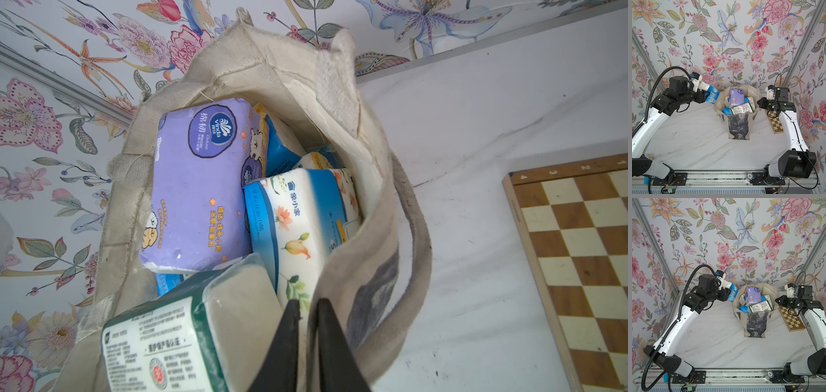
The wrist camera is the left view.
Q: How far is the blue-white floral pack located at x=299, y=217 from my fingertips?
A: 64 mm
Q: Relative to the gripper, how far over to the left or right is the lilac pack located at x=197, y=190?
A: left: 90 mm
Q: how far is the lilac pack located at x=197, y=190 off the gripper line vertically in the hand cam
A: up: 7 mm
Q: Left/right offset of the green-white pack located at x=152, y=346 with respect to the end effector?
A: left: 94 mm
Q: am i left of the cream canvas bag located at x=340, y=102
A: yep
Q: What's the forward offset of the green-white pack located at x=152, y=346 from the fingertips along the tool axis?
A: 16 mm
